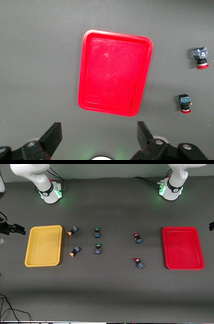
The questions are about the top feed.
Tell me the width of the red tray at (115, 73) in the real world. 26.9 centimetres.
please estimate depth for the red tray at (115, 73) 54.3 centimetres.
